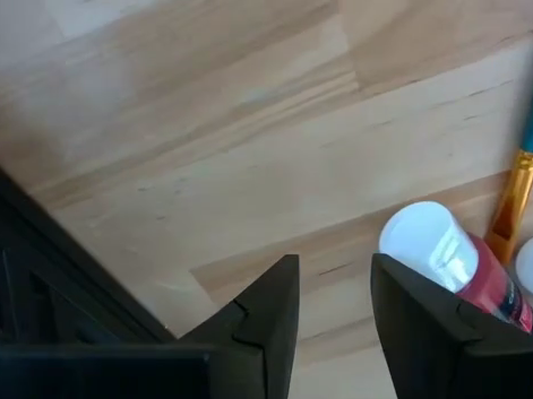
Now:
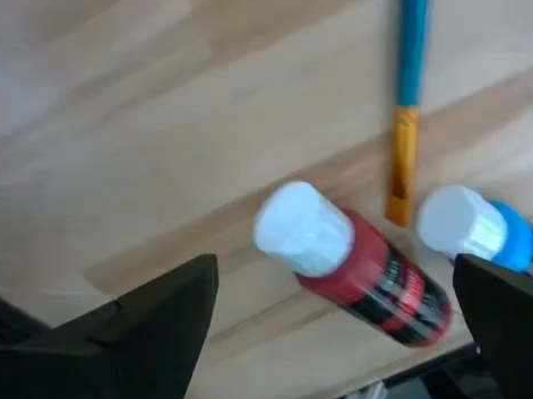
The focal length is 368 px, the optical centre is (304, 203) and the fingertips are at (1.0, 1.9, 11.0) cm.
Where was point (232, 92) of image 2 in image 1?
[367, 123]
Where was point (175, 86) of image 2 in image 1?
[318, 115]
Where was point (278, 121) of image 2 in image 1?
[403, 153]
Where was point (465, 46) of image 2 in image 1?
out of view
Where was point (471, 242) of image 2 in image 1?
out of view
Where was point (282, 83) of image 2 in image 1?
[414, 119]
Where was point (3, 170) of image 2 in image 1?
[157, 173]
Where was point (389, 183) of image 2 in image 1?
[492, 222]
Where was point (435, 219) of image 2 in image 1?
out of view
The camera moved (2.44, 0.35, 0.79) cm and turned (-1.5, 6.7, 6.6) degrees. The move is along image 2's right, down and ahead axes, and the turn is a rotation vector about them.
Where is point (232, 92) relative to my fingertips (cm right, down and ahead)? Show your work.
In image 1: (367, 123)
Lens distortion: small
Corrected for the turn = (367, 123) rotated by (1.5, -6.7, -6.6) degrees = (314, 110)
Shift in x = 314 - 232 = 82 px
Pixels from centre = 314 - 304 = 10 px
Depth = (focal length * move right - pixels from centre * move ahead) / shift = (368 * 2.44 - 10 * 0.79) / 82 = (897.92 - 7.9) / 82 = 890.02 / 82 = 10.9 cm
Right of the camera = (x - centre x) * depth / focal length = (232 - 304) * 10.9 / 368 = -2.1 cm
Down from the camera = (y - centre y) * depth / focal length = (92 - 203) * 10.9 / 368 = -3.3 cm
Offset = (right, down, depth) - fingertips = (-2.1, -3.3, 10.9) - (1.0, 1.9, 11.0) = (-3.1, -5.2, -0.1) cm
If I closed now, would that point be between the fingertips? no
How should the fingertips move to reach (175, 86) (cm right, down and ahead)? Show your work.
In image 1: (318, 115)
Lens distortion: small
Corrected for the turn = (318, 115) rotated by (1.5, -6.7, -6.6) degrees = (264, 106)
Shift in x = 264 - 175 = 89 px
Pixels from centre = 264 - 304 = -40 px
Depth = (focal length * move right - pixels from centre * move ahead) / shift = (368 * 2.44 - (-40) * 0.79) / 89 = (897.92 - (-31.6)) / 89 = 929.52 / 89 = 10.4 cm
Right of the camera = (x - centre x) * depth / focal length = (175 - 304) * 10.4 / 368 = -3.6 cm
Down from the camera = (y - centre y) * depth / focal length = (86 - 203) * 10.4 / 368 = -3.3 cm
Offset = (right, down, depth) - fingertips = (-3.6, -3.3, 10.4) - (1.0, 1.9, 11.0) = (-4.6, -5.2, -0.6) cm
If I closed now, would that point be between the fingertips? no
